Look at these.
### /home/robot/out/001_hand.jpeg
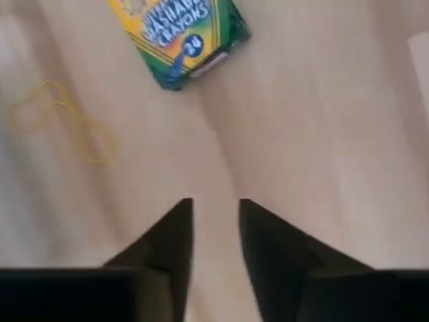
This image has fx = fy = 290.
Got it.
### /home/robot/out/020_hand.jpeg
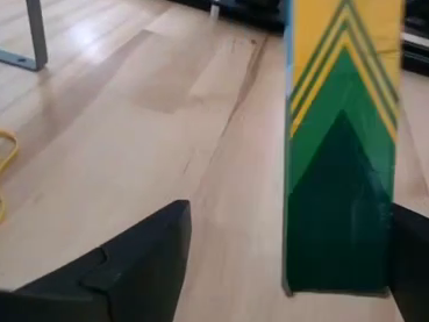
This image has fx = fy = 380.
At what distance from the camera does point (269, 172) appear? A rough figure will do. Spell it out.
twenty-nine centimetres
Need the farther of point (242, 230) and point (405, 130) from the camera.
point (405, 130)
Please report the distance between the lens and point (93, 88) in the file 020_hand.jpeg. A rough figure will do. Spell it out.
thirty-four centimetres
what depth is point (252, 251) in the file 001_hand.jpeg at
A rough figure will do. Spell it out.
nine centimetres
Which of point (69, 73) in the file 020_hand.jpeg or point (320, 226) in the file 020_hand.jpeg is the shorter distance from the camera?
point (320, 226) in the file 020_hand.jpeg
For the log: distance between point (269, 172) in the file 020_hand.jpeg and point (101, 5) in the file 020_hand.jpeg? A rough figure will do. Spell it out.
thirty-four centimetres
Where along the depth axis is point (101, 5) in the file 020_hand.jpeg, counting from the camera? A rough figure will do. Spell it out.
forty-nine centimetres
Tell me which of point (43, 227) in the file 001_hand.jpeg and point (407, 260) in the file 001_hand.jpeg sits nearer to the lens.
point (407, 260) in the file 001_hand.jpeg
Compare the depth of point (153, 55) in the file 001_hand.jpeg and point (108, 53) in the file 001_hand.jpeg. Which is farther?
point (108, 53) in the file 001_hand.jpeg
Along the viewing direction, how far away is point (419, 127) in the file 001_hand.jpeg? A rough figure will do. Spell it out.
twenty centimetres
